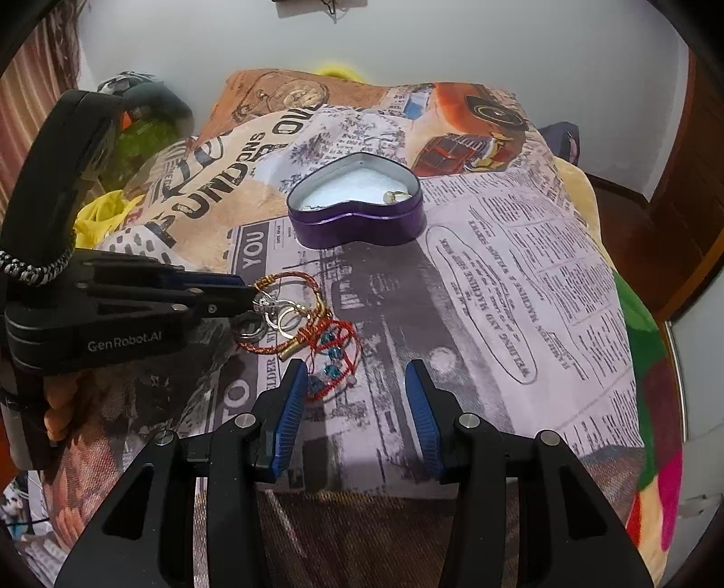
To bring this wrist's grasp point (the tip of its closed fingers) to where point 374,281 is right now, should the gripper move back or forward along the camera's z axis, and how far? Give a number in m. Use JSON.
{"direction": "forward", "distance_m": 0.039}

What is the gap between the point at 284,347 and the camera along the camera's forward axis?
143mm

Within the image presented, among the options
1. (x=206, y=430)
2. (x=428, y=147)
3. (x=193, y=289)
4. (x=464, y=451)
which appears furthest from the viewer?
(x=428, y=147)

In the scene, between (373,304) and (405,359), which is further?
(373,304)

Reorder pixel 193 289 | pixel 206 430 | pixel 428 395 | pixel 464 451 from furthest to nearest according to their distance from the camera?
pixel 193 289 > pixel 206 430 > pixel 428 395 > pixel 464 451

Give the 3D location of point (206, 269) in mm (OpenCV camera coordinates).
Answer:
(-111, -23, 190)

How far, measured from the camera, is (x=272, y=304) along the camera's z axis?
167mm

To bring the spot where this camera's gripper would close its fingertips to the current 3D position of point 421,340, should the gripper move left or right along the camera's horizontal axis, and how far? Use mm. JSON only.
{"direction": "right", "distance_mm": 33}

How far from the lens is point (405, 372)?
124 mm

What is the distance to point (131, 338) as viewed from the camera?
0.254 ft

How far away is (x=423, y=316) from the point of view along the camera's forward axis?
14.5 centimetres

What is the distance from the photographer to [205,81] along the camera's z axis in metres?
1.012

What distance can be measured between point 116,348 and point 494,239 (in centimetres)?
22.4

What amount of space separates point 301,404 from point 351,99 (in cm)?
58.4

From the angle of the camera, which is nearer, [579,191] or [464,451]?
[464,451]

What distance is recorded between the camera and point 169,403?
0.391ft

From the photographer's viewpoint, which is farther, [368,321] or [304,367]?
[368,321]

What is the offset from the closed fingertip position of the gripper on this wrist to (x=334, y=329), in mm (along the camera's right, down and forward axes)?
(-11, -20, 17)

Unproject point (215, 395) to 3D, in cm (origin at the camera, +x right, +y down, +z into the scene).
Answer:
(-7.2, 5.0, 12.7)

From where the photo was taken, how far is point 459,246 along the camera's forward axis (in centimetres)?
18.1

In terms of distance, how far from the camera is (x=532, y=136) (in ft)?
1.221

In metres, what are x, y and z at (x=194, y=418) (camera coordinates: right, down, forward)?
(-0.080, 0.060, 0.116)

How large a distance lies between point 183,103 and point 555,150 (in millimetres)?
1957

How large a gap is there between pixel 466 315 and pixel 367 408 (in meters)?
0.072

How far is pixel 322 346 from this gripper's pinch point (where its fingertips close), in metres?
0.024

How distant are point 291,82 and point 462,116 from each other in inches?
14.52

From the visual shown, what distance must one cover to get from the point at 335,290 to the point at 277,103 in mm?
506
